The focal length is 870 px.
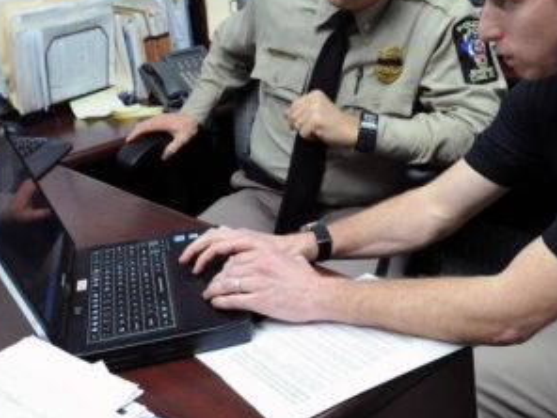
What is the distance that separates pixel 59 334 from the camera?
1097 mm

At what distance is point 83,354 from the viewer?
1056mm

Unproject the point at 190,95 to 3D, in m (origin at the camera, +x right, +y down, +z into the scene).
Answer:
(-0.22, -0.29, 2.23)

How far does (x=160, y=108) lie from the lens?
2.31 meters

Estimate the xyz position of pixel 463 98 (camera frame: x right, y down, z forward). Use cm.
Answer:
(39, -23, 182)

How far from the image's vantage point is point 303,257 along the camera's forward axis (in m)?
1.29

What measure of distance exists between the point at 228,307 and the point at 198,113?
1111 millimetres

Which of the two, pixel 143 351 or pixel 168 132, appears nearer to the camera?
pixel 143 351

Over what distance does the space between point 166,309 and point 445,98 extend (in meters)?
0.93

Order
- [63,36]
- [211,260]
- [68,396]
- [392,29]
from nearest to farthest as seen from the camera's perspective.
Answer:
[68,396] < [211,260] < [392,29] < [63,36]

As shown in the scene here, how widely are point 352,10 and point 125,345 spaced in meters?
1.09

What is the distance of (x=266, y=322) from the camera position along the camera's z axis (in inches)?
44.3

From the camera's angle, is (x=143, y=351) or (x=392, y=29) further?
(x=392, y=29)

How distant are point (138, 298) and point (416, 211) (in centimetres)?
53

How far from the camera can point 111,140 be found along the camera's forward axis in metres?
2.07

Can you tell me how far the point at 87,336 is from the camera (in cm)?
110

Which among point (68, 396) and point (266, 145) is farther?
point (266, 145)

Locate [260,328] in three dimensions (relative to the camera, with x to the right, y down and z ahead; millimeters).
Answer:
(-22, 152, 1115)

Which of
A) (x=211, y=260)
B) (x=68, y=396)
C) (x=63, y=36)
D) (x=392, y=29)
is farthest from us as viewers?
(x=63, y=36)

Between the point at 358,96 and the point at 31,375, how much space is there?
114cm

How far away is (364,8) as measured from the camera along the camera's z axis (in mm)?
1893

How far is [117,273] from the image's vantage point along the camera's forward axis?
1.26m

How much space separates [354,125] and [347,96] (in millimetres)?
185
